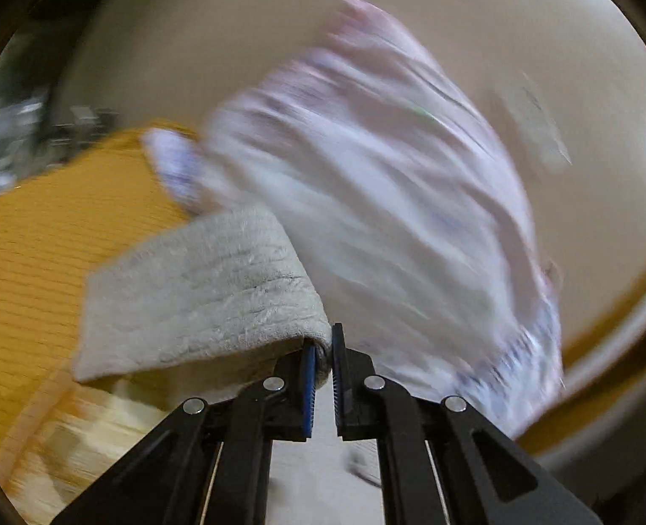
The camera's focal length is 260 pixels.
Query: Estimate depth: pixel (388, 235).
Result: I'd estimate 26.1cm.
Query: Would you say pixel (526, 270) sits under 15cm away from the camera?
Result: no
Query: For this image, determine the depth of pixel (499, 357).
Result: Maybe 40.5cm.
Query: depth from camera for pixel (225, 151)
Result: Roughly 27.2cm.
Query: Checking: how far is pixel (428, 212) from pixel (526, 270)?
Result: Best guess: 20.4cm.
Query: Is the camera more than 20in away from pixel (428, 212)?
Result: no
